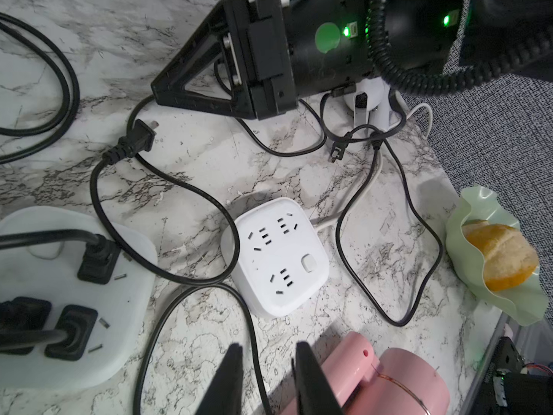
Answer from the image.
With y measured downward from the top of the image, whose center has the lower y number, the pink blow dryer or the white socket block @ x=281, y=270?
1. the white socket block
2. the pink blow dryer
1. the white socket block
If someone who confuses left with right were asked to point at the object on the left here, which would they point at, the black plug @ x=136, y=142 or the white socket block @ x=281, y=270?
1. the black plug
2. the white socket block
2. the white socket block
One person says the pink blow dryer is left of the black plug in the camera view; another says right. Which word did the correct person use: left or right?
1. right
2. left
1. right
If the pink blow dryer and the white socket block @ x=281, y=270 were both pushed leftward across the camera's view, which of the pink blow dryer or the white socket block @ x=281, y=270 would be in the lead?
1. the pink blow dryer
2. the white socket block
2. the white socket block
